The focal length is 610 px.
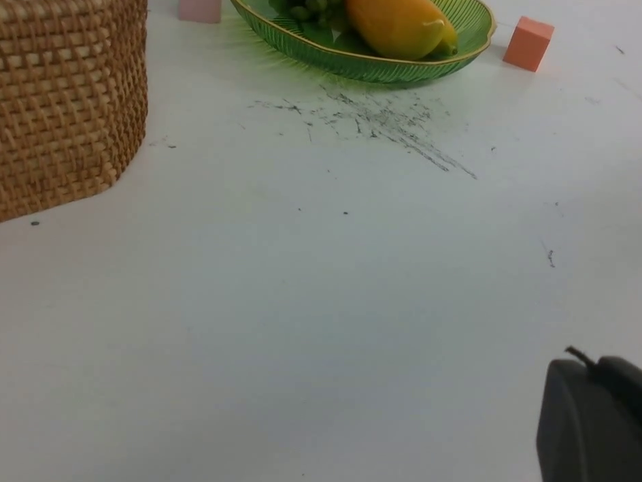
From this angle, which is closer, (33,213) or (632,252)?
(33,213)

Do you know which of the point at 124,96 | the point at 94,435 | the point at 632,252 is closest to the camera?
the point at 94,435

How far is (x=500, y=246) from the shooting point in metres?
0.421

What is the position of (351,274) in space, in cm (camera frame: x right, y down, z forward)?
(1.9, 2.0, 36.8)

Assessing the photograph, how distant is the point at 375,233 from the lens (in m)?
0.403

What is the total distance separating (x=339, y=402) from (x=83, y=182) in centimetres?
18.6

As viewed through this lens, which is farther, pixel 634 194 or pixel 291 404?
pixel 634 194

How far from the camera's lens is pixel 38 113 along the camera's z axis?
0.990 feet

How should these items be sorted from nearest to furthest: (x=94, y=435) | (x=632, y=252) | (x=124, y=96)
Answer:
(x=94, y=435) → (x=124, y=96) → (x=632, y=252)

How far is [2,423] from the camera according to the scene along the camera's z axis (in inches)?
10.06

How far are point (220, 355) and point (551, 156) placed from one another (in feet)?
1.157

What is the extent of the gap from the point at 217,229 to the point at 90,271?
3.06 inches

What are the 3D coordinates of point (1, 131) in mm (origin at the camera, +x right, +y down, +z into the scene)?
(-149, -51, 296)

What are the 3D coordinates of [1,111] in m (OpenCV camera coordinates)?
(-0.146, -0.059, 0.290)

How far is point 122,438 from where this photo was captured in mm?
262

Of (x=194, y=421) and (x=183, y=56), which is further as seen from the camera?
(x=183, y=56)

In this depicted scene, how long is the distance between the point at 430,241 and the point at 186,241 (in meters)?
0.160

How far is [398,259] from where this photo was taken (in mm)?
388

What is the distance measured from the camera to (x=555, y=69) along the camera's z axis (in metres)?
0.646

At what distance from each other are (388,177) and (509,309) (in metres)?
0.137

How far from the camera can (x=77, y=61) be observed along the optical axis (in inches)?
11.73

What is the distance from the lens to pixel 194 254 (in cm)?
35.1

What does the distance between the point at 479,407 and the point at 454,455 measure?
0.112ft
